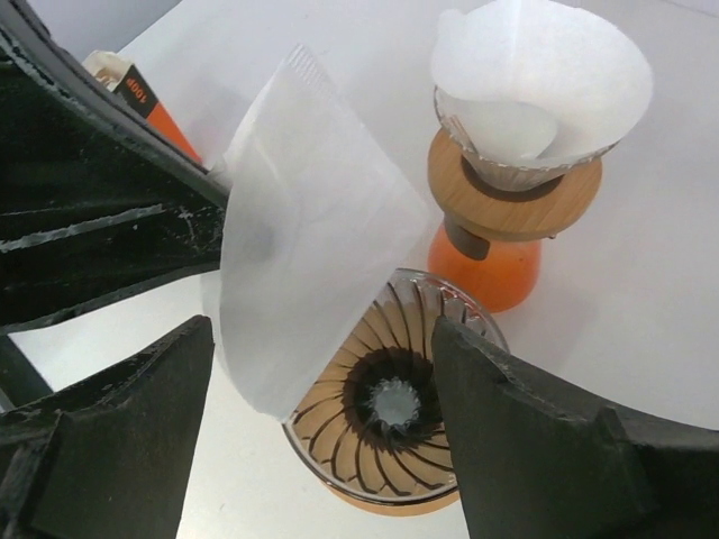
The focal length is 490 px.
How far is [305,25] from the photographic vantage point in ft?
1.929

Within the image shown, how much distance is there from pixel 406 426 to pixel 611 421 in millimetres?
219

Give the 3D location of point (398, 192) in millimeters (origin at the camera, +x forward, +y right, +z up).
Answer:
(181, 14, 28)

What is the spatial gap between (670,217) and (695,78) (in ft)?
0.558

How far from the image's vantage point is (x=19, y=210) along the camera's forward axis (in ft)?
0.367

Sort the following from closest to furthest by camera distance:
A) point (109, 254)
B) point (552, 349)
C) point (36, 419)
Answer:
1. point (36, 419)
2. point (109, 254)
3. point (552, 349)

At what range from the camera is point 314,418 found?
25.3 centimetres

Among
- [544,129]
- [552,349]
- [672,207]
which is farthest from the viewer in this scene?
[672,207]

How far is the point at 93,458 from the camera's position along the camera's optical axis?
69mm

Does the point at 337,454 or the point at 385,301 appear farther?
the point at 385,301

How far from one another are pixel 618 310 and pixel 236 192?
35.4 centimetres

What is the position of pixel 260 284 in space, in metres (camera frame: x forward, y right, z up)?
(0.158, -0.033, -0.005)

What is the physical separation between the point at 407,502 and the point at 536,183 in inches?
6.99

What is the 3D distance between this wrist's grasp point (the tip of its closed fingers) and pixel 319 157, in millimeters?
52

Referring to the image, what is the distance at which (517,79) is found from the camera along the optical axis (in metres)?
0.270

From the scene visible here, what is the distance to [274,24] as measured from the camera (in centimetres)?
59.4

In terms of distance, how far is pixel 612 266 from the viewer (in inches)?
16.15

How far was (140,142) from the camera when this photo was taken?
0.375 feet

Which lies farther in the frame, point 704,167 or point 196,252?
point 704,167

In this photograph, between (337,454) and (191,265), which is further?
(337,454)

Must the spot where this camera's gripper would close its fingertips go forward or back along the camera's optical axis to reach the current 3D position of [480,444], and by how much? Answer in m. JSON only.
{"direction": "back", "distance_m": 0.044}

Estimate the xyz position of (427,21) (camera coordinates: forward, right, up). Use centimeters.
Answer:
(56.7, 7.8, 28.8)

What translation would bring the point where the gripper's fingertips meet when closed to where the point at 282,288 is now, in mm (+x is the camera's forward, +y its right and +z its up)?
(16, -15, 11)

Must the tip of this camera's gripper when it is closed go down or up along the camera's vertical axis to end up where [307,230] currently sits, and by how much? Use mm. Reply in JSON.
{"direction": "up", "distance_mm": 30}

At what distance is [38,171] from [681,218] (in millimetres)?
469

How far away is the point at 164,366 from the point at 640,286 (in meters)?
0.401

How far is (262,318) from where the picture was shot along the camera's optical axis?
16.6 centimetres
